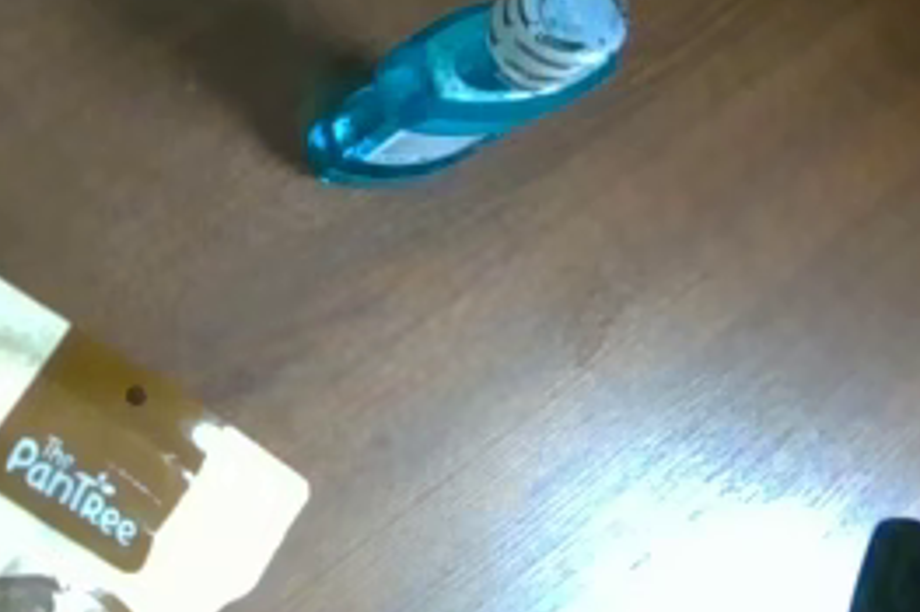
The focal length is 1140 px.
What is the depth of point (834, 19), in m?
0.549
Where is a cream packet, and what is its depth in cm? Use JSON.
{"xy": [47, 515], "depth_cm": 38.7}
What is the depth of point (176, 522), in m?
0.405
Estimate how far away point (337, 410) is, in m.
0.454
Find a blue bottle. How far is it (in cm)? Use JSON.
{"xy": [512, 54], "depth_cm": 32.9}
